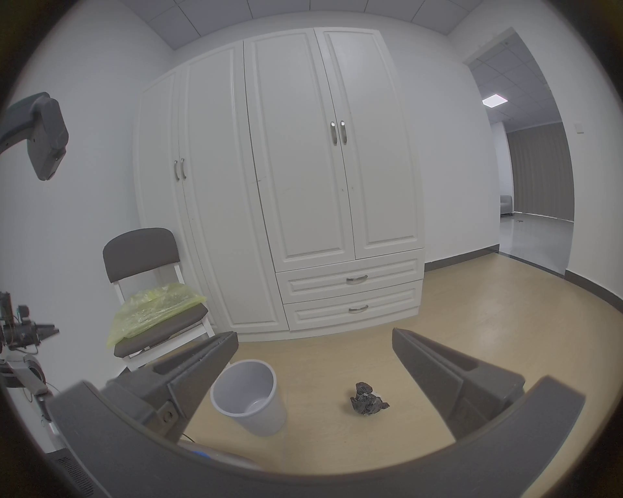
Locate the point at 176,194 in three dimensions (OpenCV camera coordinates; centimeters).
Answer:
(-69.4, -28.4, 70.0)

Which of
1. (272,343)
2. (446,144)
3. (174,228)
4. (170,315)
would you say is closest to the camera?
(170,315)

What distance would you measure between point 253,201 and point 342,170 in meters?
0.424

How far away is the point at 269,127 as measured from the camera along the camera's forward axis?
0.645 meters

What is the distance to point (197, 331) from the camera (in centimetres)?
51.9

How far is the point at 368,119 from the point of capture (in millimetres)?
641

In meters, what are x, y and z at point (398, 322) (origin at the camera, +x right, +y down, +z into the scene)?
(0.533, 0.443, 0.912)

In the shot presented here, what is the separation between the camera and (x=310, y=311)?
34.46 inches

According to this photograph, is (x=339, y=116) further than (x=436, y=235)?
No

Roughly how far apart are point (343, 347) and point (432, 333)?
510 mm

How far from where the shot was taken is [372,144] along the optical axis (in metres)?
0.674

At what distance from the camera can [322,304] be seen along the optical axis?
0.865 m

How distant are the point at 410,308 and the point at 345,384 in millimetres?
591

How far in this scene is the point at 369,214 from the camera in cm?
75.6

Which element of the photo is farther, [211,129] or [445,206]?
[445,206]

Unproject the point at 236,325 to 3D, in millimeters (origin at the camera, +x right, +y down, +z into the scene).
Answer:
(-443, 452, 898)

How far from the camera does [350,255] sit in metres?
0.803

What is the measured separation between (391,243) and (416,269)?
0.234m

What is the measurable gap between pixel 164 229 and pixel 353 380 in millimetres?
1161

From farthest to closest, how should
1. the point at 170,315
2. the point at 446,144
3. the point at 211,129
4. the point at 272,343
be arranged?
the point at 446,144, the point at 272,343, the point at 211,129, the point at 170,315

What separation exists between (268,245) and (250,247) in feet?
0.292

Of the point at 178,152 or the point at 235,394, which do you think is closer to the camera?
the point at 235,394

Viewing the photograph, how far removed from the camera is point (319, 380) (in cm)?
64.3
